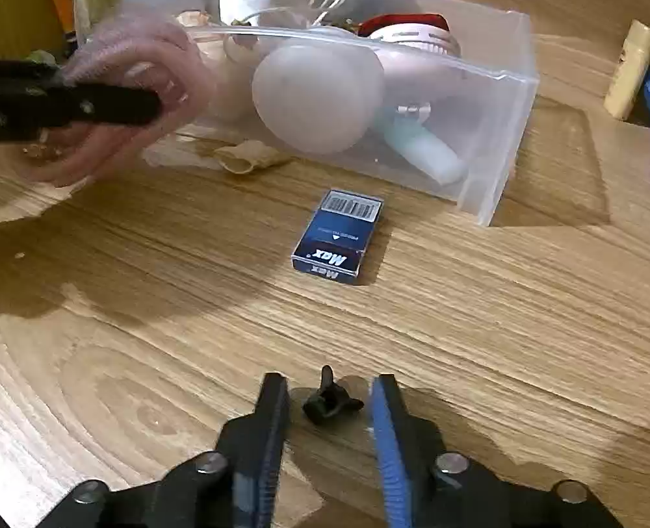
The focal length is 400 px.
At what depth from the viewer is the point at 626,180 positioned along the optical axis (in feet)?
0.72

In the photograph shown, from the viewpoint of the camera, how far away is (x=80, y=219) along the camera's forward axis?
186 millimetres

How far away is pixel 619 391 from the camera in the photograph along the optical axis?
0.12 metres

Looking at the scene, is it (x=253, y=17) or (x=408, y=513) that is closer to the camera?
(x=408, y=513)

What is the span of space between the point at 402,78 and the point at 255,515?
15.6cm

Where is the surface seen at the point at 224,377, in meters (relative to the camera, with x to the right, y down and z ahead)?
(-0.034, 0.039, 0.131)

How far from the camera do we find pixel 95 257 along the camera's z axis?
0.551 feet

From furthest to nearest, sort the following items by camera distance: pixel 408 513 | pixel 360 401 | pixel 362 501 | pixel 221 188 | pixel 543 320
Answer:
pixel 221 188
pixel 543 320
pixel 360 401
pixel 362 501
pixel 408 513

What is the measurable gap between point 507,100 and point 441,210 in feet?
0.22

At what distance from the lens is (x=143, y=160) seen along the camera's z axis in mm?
218

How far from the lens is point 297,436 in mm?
117

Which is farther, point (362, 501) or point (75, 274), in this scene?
point (75, 274)

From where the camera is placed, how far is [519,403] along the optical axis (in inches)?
4.84

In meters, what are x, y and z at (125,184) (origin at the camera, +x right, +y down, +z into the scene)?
(-0.111, -0.046, 0.203)

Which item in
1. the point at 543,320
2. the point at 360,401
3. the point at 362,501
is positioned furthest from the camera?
the point at 543,320

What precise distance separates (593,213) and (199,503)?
0.761ft

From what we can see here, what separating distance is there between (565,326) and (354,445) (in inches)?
3.93

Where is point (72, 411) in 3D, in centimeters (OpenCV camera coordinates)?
(-9.3, 5.2, 11.9)

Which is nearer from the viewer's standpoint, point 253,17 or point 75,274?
point 75,274

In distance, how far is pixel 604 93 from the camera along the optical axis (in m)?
0.31

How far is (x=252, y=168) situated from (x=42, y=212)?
129 millimetres

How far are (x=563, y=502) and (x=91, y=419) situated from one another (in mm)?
143

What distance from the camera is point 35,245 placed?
17.4cm
